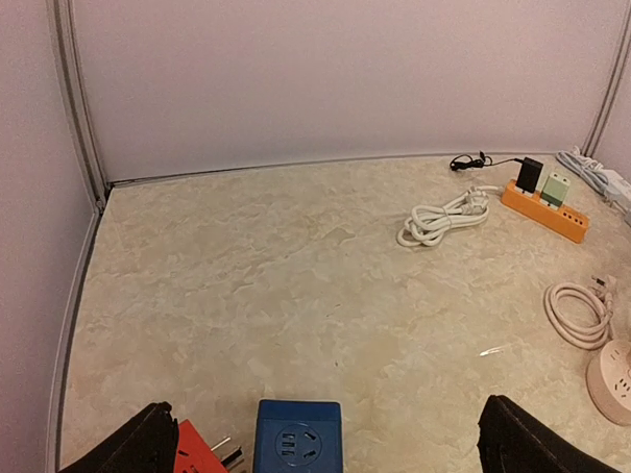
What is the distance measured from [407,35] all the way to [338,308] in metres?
0.465

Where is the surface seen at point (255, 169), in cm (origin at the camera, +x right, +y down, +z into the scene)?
(-10.1, -11.2, 60.1)

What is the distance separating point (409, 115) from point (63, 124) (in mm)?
587

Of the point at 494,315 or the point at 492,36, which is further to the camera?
the point at 492,36

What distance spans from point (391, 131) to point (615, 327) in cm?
50.6

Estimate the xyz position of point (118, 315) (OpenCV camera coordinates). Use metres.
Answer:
(-0.216, 0.085, 0.358)

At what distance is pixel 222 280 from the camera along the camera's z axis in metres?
0.407

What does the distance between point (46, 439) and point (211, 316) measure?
232 millimetres

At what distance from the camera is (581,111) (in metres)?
0.752

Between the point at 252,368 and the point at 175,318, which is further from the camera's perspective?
the point at 175,318

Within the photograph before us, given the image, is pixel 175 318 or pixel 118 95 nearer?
pixel 175 318

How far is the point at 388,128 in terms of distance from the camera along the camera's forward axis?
0.658 meters

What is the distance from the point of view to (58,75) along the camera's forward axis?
1.318 ft

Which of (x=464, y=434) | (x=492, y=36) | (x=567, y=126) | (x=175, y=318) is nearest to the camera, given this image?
(x=464, y=434)

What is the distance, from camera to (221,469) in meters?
0.199

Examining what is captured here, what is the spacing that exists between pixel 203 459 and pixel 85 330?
0.738 feet

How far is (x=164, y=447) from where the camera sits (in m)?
0.085

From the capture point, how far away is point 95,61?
0.440m

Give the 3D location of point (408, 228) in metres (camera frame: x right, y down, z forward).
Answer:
(0.119, -0.010, 0.464)

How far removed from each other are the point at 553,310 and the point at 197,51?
604 mm

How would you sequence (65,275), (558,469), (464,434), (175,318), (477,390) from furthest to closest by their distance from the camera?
(65,275) > (175,318) > (477,390) > (464,434) > (558,469)

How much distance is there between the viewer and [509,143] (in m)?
0.757

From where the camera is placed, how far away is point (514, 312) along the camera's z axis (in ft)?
1.272
